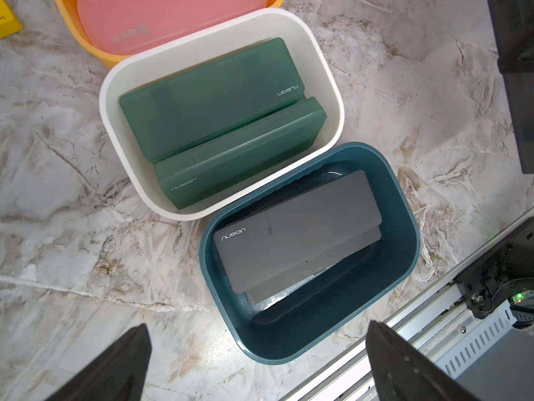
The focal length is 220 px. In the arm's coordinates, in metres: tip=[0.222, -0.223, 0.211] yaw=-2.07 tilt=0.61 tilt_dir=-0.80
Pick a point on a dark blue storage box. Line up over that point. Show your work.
Dark blue storage box: at (274, 333)
Going straight down, the gripper lands at: (230, 275)
Gap right in the picture: about 0.055 m
Gap up in the picture: about -0.070 m
Picture right, in the arm's axes = (cos(yaw), sin(yaw)) = (cos(-2.07), sin(-2.07)) = (-0.479, -0.878)
Picture up, in the arm's axes = (-sin(yaw), cos(yaw)) = (0.878, -0.479)
Move = gap right * picture right + gap up * picture up = 0.055 * (-0.479, -0.878) + (-0.070) * (0.878, -0.479) = (-0.088, -0.015) m
Target = tip + move = (0.222, -0.223) + (-0.088, -0.015) = (0.134, -0.238) m
Length of the move = sqrt((-0.088)^2 + (-0.015)^2) = 0.089 m
Lined up already (within 0.02 m)? 0.089 >= 0.02, so no
